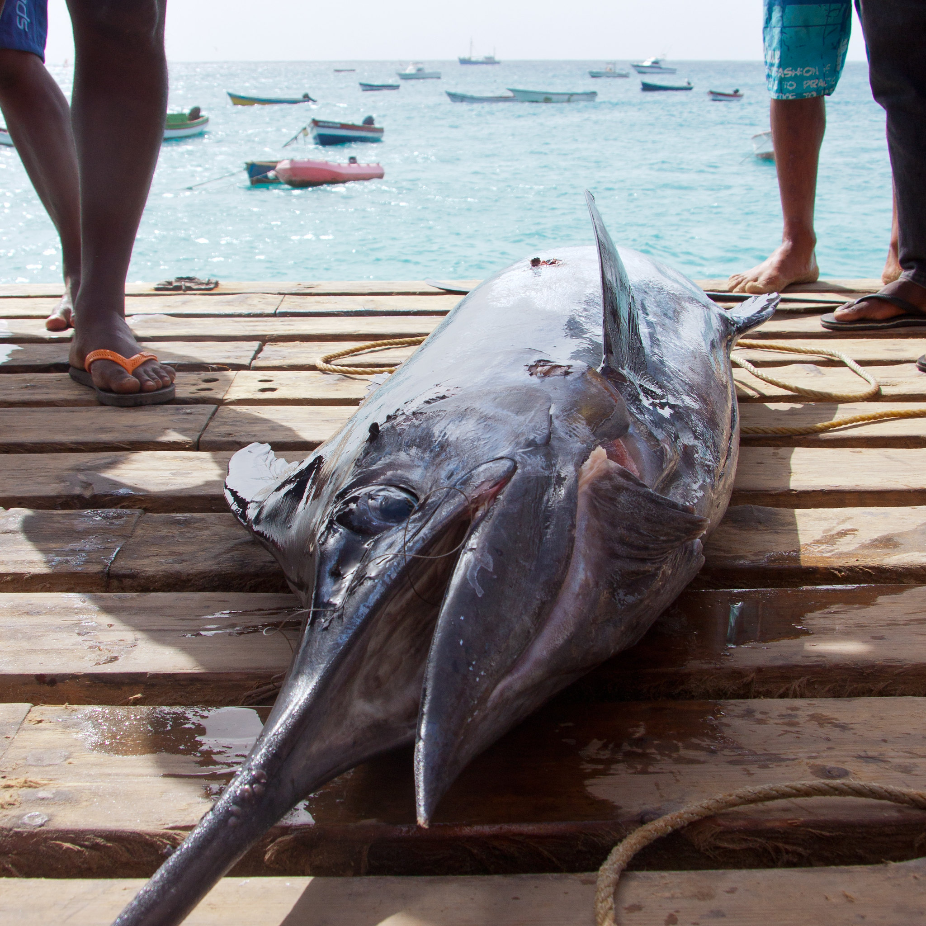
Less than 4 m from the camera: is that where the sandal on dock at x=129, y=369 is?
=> yes
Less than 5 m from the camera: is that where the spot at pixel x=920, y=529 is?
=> yes
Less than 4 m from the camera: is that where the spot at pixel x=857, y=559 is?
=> yes
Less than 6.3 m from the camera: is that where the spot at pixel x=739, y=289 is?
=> yes
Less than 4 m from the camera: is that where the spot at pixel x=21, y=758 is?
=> yes
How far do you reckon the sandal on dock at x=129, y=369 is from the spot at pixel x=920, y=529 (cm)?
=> approximately 164.4 cm
